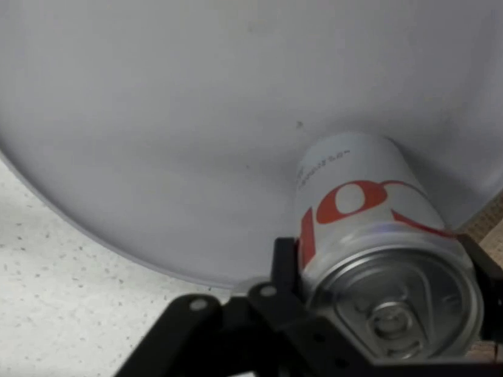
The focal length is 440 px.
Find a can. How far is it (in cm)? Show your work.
Pixel: (387, 277)
Edge pixels: (298, 259), (453, 235)
Size in pixels = √((453 - 298)² + (259 - 235)²) = 157 px
Physical size ≈ 5.0 cm
Depth = focal length × physical size / size in pixels = 440 × 5.0 / 157 = 14.0 cm
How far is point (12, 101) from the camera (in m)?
0.20
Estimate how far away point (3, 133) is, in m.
0.20
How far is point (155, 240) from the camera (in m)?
0.23
